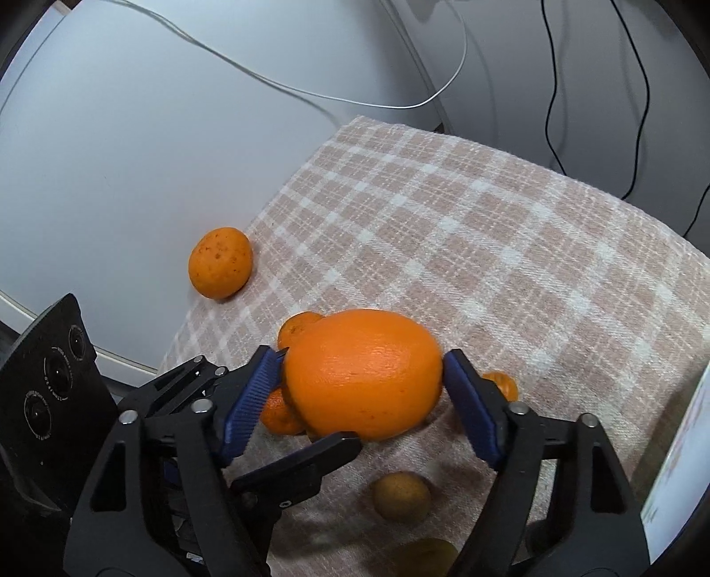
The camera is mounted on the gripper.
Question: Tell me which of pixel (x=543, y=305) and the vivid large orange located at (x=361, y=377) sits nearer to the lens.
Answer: the vivid large orange located at (x=361, y=377)

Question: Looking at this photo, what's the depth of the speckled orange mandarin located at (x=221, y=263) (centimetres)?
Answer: 22.6 cm

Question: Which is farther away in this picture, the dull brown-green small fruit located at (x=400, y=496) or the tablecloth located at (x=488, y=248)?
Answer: the tablecloth

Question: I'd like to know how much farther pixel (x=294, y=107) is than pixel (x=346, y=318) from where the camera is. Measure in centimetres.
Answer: 15.5 cm

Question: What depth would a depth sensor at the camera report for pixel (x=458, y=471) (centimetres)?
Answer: 10.4 cm

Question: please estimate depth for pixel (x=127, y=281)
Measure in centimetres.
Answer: 23.9 cm

